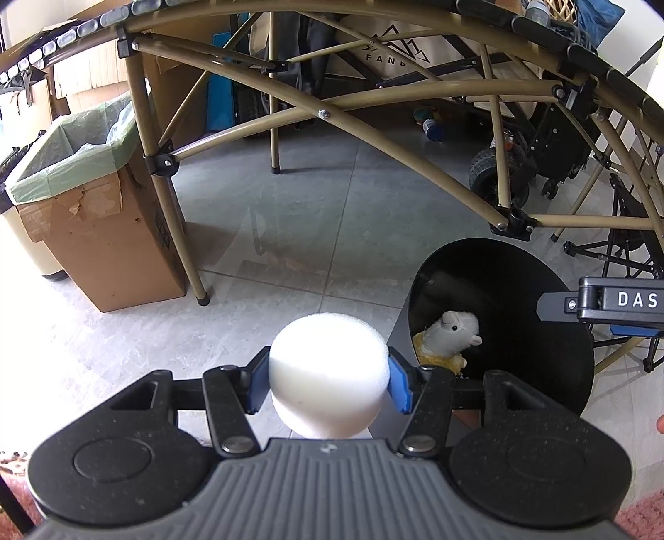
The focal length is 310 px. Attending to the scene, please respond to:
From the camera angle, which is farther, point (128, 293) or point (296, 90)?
point (128, 293)

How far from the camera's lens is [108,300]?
49.0 centimetres

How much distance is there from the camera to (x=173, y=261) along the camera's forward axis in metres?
0.51

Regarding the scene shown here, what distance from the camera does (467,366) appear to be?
0.46 metres

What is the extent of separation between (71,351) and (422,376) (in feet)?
2.19

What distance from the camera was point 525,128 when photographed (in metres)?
0.59

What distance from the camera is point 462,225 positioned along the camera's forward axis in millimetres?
725

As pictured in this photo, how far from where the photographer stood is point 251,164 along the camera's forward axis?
819mm

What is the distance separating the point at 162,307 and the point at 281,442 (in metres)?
0.57

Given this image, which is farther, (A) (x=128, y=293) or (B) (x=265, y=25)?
(B) (x=265, y=25)

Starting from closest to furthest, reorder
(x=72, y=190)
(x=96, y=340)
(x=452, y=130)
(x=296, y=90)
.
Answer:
(x=296, y=90), (x=72, y=190), (x=96, y=340), (x=452, y=130)

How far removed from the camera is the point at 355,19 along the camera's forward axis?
0.51 meters

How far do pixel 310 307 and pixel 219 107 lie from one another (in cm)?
74.0

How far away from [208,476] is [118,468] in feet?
0.07

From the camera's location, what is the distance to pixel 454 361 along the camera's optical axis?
0.43m

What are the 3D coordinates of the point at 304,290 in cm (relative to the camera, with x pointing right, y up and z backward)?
(-4.9, -2.6, -58.4)

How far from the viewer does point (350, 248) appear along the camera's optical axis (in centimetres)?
65.4

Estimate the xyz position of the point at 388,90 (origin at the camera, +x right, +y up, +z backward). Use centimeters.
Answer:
(4.6, 14.9, -21.3)

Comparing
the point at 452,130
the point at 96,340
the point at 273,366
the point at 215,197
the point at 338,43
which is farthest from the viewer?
the point at 452,130

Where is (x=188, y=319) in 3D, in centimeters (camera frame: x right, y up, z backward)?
(-26.3, -7.9, -52.8)

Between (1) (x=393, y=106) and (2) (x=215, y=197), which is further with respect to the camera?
(1) (x=393, y=106)

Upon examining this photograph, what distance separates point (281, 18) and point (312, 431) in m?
0.77

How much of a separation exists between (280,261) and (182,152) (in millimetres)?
349
